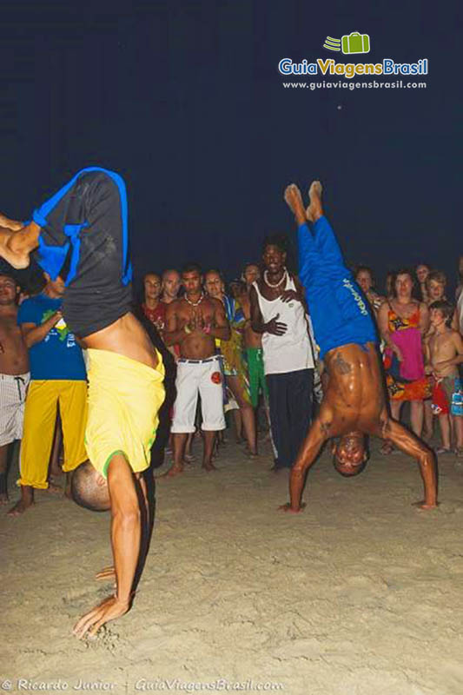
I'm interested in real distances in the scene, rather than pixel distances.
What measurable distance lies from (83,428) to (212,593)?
89.8 inches

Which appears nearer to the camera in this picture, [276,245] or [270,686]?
[270,686]

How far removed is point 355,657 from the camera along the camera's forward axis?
2.76 m

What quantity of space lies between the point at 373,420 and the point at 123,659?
2.63 metres

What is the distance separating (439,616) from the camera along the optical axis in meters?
3.10

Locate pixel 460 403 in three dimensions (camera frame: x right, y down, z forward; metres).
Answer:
(2.29, 0.56, 6.30)

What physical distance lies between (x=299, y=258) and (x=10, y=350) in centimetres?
263

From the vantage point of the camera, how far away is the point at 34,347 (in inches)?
209

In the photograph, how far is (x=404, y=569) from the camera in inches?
145

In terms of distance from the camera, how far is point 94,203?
9.40ft

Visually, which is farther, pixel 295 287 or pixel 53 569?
pixel 295 287

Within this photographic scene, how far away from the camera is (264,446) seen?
7.16 metres

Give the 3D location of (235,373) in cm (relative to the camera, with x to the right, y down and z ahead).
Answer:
(5, 29, 693)

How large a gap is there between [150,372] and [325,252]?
9.22 ft

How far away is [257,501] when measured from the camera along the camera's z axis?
200 inches

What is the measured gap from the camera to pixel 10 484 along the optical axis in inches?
231

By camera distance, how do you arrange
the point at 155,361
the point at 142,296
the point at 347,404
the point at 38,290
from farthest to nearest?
the point at 142,296
the point at 38,290
the point at 347,404
the point at 155,361

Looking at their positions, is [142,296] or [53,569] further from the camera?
[142,296]

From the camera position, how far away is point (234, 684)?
261 centimetres

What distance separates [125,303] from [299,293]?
10.4ft

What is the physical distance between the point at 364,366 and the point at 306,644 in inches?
96.1

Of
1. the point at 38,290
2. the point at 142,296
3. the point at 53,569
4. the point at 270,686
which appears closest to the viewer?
the point at 270,686

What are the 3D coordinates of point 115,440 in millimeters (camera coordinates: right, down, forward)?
(-562, 451, 3051)
